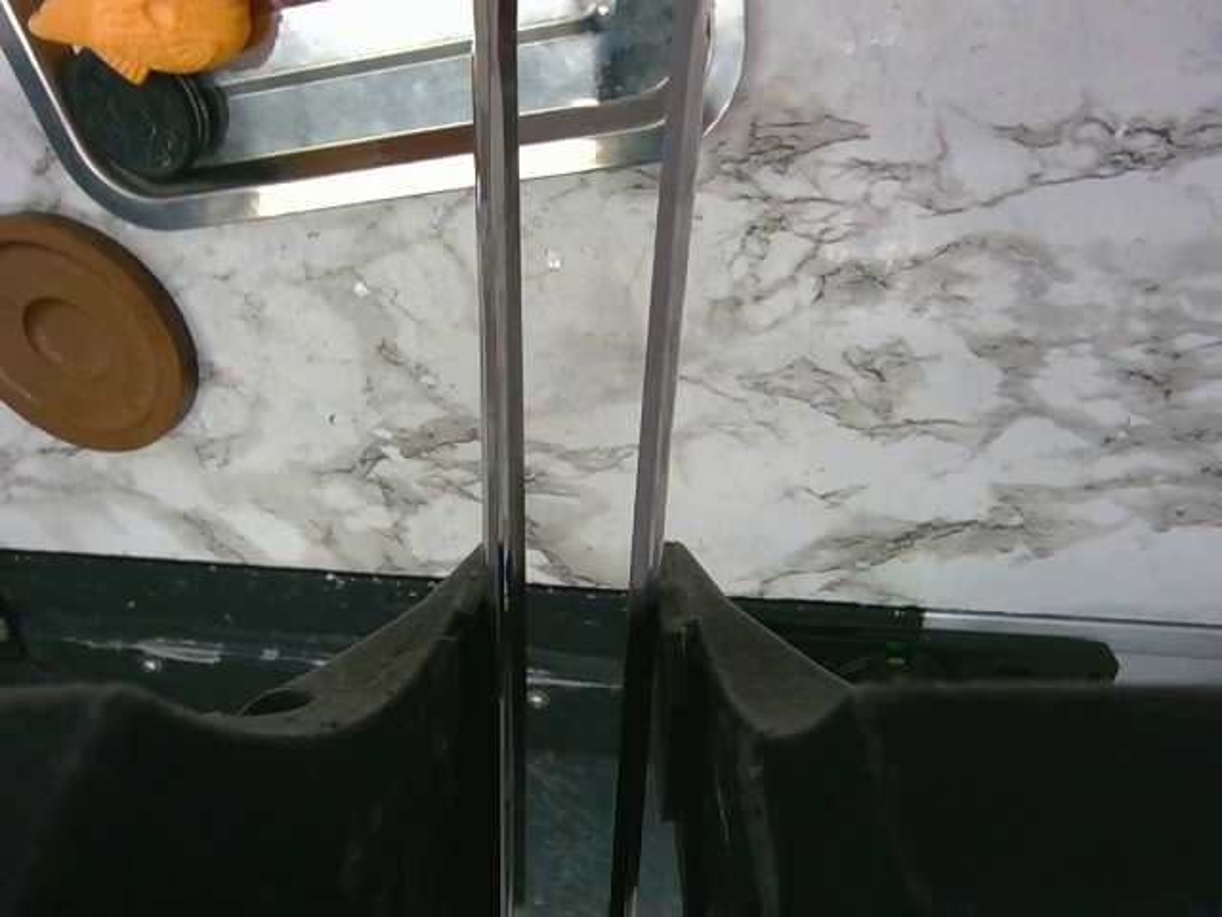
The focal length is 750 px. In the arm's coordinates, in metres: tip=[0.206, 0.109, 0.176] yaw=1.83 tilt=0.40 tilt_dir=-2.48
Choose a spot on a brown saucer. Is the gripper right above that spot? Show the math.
Brown saucer: at (100, 371)
Going straight down, the gripper lands at: (659, 300)
Error right in the picture ≈ -0.251 m
Error up in the picture ≈ -0.041 m
Picture right, in the arm's axes = (cos(yaw), sin(yaw)) = (cos(1.83), sin(1.83)) = (-0.256, 0.967)
Picture up, in the arm's axes = (-sin(yaw), cos(yaw)) = (-0.967, -0.256)
Move = error right × picture right + error up × picture up = -0.251 × (-0.256, 0.967) + (-0.041) × (-0.967, -0.256) = (0.104, -0.232) m
Goal = tip + move = (0.206, 0.109) + (0.104, -0.232) = (0.310, -0.123) m
Distance to move = √(0.104² + (-0.232)²) = 0.254 m
Lined up (within 0.02 m)? 0.254 ≥ 0.02, so no
